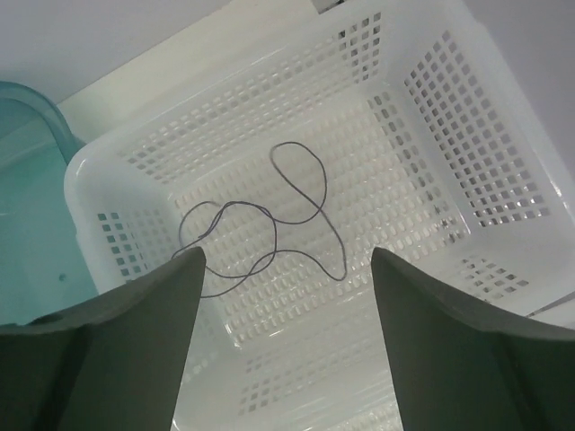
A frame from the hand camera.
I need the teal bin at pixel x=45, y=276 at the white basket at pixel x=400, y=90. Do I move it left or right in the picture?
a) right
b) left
a)
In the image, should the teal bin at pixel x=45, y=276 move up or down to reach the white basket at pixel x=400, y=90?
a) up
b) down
a)
